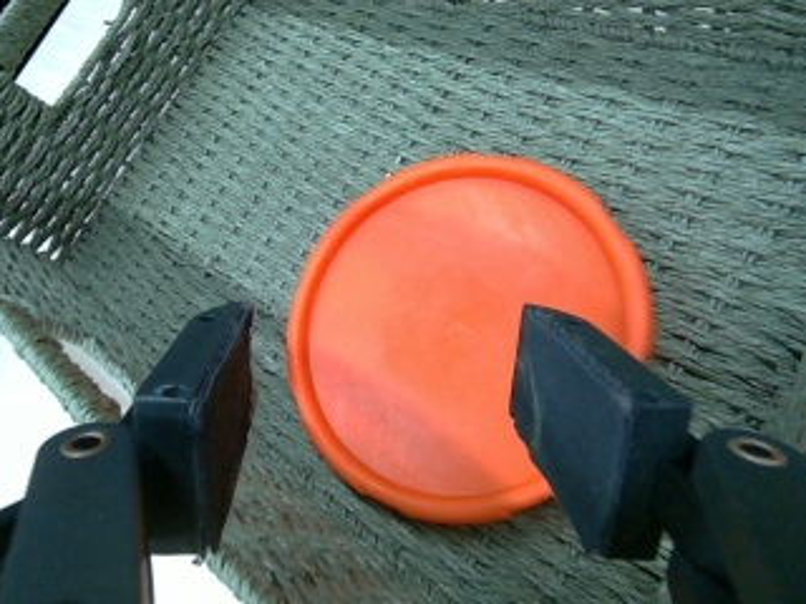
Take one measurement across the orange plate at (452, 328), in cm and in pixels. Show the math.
True span ≈ 15.1 cm
Opposite edges: (353, 485), (568, 178)
Span in pixels = sqrt((568 - 353)^2 + (485 - 178)^2) = 375 px
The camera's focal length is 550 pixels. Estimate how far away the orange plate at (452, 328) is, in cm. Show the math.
Depth = focal length * true span / span in pixels = 550 * 15.1 / 375 = 22.1 cm
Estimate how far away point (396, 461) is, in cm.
21.9
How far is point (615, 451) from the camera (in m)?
0.072
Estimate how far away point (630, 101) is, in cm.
23.9
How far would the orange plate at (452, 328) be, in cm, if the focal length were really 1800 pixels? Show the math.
Depth = focal length * true span / span in pixels = 1800 * 15.1 / 375 = 72.5 cm
